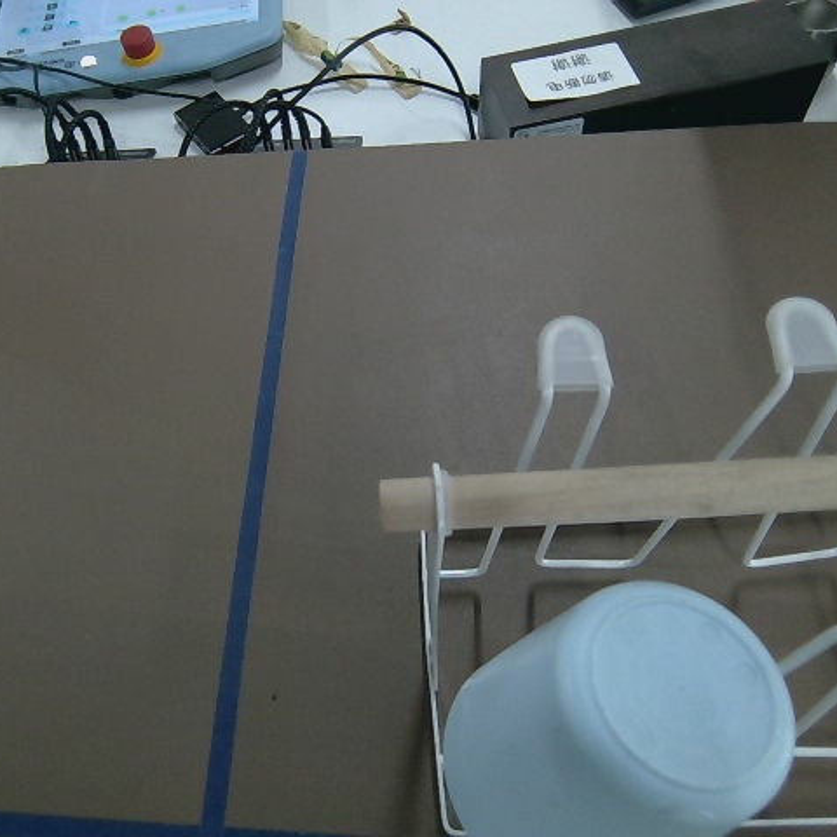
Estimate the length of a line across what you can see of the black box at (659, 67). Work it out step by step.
True size ≈ 23.5 cm
Edge pixels: (482, 77), (826, 58)
Size in pixels = √((826 − 482)² + (77 − 58)²) = 345 px
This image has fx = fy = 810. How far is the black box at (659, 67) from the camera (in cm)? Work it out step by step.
Distance from the camera = focal length × true size / size in pixels = 810 × 23.5 / 345 = 55.2 cm
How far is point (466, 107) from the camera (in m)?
0.663
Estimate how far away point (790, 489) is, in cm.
19.4
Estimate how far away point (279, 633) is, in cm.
36.7
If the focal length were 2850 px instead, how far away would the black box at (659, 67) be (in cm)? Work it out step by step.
Distance from the camera = focal length × true size / size in pixels = 2850 × 23.5 / 345 = 194.1 cm
